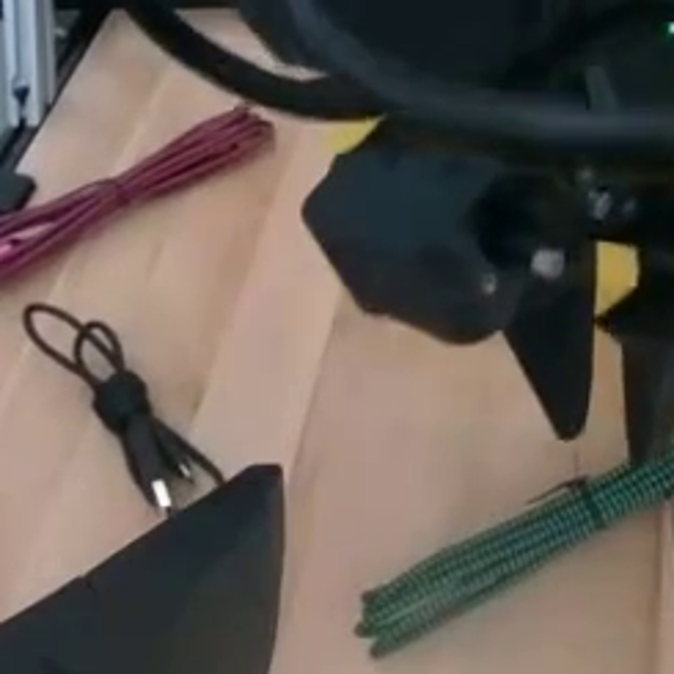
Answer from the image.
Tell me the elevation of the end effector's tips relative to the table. 19.8 centimeters
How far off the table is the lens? 29.8 centimeters
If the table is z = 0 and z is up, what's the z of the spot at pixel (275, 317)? 0.0 centimeters
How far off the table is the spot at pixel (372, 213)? 16.3 centimeters
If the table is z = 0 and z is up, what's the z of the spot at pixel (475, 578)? 1.7 centimeters
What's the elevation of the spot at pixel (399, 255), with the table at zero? 16.0 centimeters
